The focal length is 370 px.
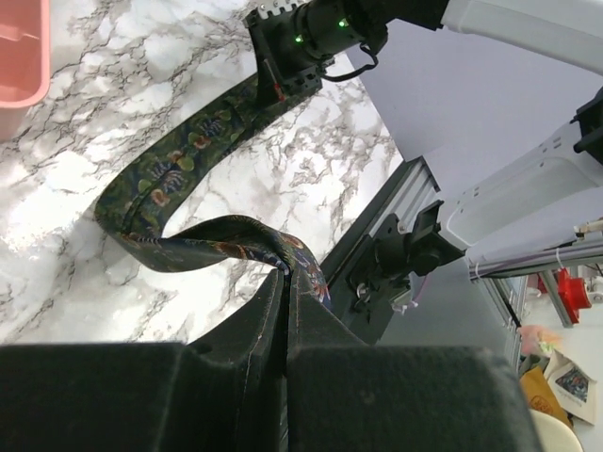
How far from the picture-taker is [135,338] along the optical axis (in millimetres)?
339

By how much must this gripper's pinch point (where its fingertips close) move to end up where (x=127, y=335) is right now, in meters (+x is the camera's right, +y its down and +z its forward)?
(-0.155, 0.077, 0.186)

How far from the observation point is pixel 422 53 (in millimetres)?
693

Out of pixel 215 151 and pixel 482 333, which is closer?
pixel 215 151

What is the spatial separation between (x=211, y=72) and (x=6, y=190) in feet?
0.901

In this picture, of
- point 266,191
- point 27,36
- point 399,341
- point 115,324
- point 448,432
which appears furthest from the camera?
point 399,341

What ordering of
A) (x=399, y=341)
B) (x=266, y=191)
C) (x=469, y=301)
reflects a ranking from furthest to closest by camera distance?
(x=469, y=301) > (x=399, y=341) > (x=266, y=191)

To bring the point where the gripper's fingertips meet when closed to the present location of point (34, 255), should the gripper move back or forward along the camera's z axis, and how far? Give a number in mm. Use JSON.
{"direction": "forward", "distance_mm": 150}

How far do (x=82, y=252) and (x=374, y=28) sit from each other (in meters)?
0.329

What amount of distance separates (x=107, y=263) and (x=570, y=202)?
0.807 m

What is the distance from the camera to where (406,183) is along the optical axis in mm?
763

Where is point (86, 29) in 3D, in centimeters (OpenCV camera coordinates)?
(-22.2, -20.5, 37.2)

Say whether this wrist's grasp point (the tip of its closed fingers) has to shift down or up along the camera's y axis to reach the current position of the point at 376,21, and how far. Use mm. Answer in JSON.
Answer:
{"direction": "up", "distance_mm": 200}

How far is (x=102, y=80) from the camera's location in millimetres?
372

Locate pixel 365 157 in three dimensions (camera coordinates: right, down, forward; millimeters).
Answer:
(112, -134, 677)

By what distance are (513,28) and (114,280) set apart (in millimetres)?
407

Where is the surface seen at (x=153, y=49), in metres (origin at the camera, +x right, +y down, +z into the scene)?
(-0.174, -0.209, 0.421)

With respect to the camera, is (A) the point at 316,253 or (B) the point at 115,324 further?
(A) the point at 316,253

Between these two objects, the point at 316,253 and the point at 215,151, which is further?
the point at 316,253

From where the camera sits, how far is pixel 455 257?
511 mm

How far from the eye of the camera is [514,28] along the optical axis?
29.8 centimetres

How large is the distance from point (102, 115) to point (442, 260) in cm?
45.7

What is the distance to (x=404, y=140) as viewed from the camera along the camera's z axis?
81.4cm

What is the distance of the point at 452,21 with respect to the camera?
0.996 ft

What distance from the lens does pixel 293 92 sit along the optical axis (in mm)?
431

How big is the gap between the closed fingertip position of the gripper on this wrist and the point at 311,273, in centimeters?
1.0

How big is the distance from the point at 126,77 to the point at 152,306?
243mm
